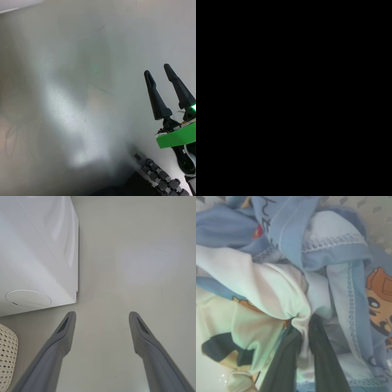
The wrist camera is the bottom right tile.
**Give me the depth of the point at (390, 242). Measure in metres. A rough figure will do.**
0.13

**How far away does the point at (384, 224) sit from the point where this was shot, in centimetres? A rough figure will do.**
12

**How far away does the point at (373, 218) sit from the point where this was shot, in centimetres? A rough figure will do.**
12

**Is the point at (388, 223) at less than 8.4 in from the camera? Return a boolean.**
True

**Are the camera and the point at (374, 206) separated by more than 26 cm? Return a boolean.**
False

